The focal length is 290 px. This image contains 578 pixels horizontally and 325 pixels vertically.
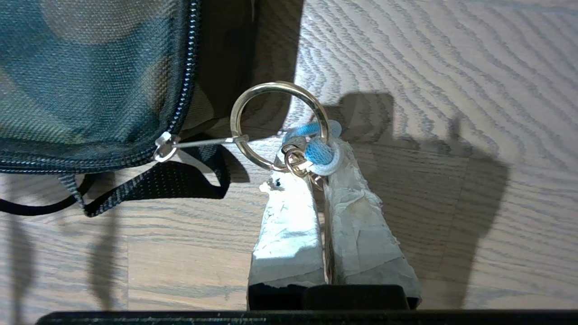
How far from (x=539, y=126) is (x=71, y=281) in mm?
518

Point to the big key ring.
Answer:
[280, 129]

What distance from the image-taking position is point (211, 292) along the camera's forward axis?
0.326 m

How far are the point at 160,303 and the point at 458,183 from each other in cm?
34.8

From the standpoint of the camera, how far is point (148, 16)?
100 mm

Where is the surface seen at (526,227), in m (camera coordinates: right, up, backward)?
(0.243, -0.067, -0.297)

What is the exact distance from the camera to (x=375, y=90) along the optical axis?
27.3 cm

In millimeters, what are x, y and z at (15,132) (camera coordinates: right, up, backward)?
(-110, 12, -115)

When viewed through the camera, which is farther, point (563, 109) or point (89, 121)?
point (563, 109)

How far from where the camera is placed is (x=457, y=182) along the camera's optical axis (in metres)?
0.289

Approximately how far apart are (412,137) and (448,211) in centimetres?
8.7

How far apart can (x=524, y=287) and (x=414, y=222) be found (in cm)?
14.7

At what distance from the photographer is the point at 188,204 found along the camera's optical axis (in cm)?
30.3

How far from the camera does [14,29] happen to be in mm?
105

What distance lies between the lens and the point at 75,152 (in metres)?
0.113

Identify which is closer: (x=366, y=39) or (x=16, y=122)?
(x=16, y=122)

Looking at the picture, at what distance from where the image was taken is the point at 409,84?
0.271m

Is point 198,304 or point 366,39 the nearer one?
point 366,39
